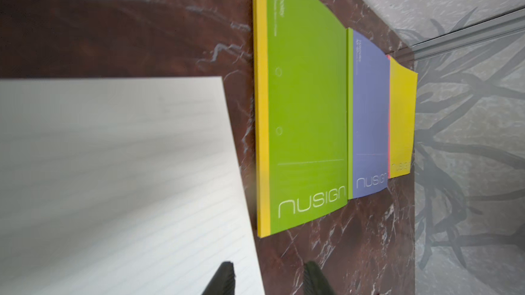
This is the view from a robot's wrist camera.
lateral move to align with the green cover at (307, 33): right by 1.5 inches
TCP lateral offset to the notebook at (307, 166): right by 1.5 inches
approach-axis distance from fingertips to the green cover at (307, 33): 6.8 inches
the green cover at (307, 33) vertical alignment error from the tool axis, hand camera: up by 4.0 inches
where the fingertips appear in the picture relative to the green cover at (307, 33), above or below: below
